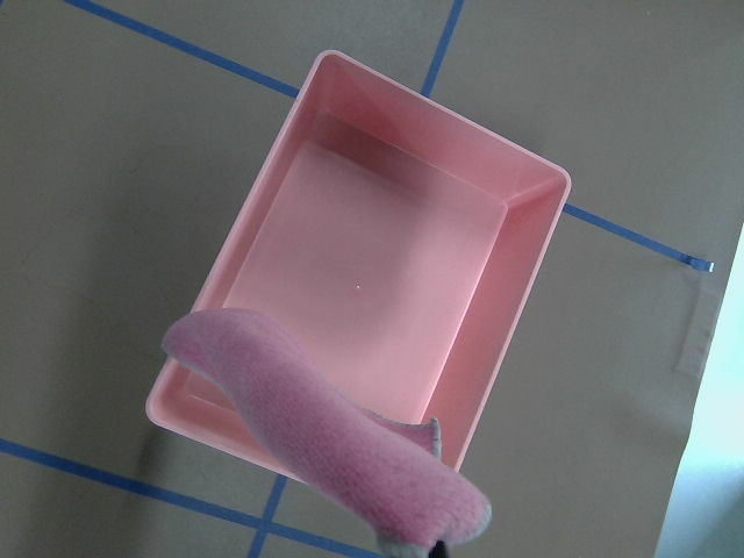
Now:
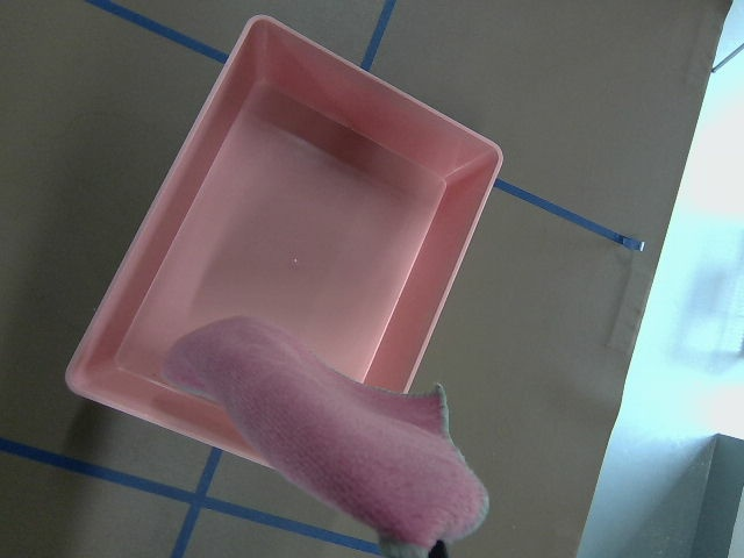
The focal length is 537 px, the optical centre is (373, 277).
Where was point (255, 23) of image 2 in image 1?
[324, 58]
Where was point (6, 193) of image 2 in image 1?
[82, 224]
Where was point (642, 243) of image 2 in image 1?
[711, 264]
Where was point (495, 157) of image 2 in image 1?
[563, 182]
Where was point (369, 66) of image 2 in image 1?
[429, 92]
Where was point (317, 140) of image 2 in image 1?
[378, 166]
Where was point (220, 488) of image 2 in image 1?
[285, 515]
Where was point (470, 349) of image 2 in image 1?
[533, 374]
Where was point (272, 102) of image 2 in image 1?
[334, 130]
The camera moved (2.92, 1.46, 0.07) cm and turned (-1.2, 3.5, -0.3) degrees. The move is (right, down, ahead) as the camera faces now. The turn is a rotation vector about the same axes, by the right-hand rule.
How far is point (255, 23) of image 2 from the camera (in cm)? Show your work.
Match in image 1: (324, 58)
Lens distortion: small
With the camera's turn undone = (324, 58) rotated by (1.2, -3.5, 0.3) degrees = (291, 43)
Disparity in x = 291 - 255 = 36 px
Pixels from centre = 291 - 373 = -82 px
Depth = (focal length · move right - pixels from centre · move ahead) / disparity = (537 · 2.92 - (-82) · 0.07) / 36 = (1568.04 - (-5.74)) / 36 = 1573.78 / 36 = 43.7 cm
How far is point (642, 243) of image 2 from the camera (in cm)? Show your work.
Match in image 1: (711, 264)
Lens distortion: small
With the camera's turn undone = (711, 264) rotated by (1.2, -3.5, 0.3) degrees = (667, 255)
Disparity in x = 667 - 642 = 25 px
Pixels from centre = 667 - 373 = 294 px
Depth = (focal length · move right - pixels from centre · move ahead) / disparity = (537 · 2.92 - 294 · 0.07) / 25 = (1568.04 - 20.58) / 25 = 1547.46 / 25 = 61.9 cm
